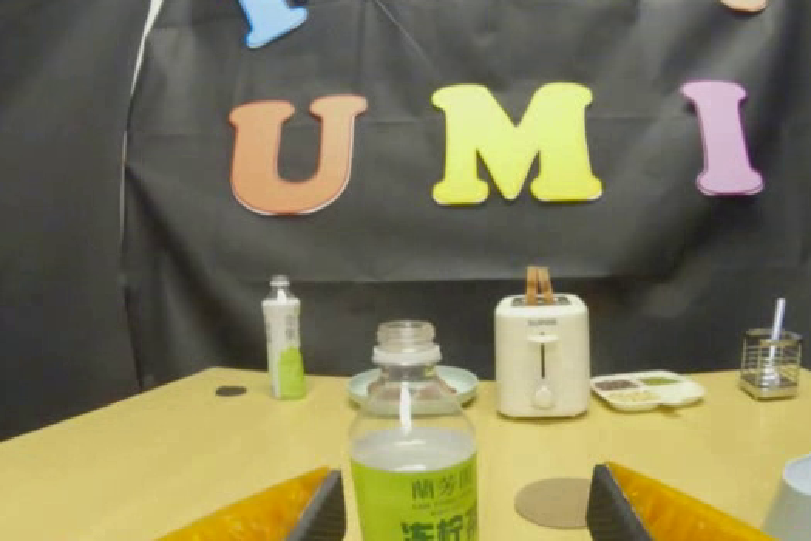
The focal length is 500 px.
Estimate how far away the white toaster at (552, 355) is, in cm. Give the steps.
True size ≈ 11.8 cm
Edge pixels: (496, 355), (589, 355)
Size in the image = 589 - 496 = 93 px
Depth = focal length × true size / size in the image = 500 × 11.8 / 93 = 63.4 cm
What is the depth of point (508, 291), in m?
0.947
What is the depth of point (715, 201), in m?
0.943
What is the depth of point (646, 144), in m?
0.954
